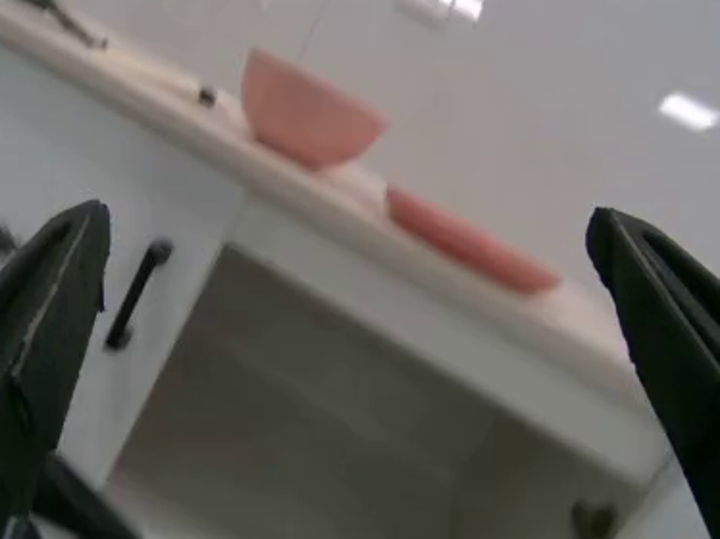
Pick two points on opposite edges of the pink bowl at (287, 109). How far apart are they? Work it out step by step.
Physical size ≈ 12.1 cm
Opposite edges: (243, 85), (363, 150)
Size in pixels = √((363 - 243)² + (150 - 85)²) = 136 px
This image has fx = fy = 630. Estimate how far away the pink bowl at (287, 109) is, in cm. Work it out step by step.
Depth = focal length × physical size / size in pixels = 630 × 12.1 / 136 = 56.1 cm
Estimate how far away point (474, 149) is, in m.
1.006
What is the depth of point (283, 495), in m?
0.768
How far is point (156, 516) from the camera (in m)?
0.632
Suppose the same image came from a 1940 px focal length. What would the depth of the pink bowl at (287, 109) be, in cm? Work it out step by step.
Depth = focal length × physical size / size in pixels = 1940 × 12.1 / 136 = 172.6 cm
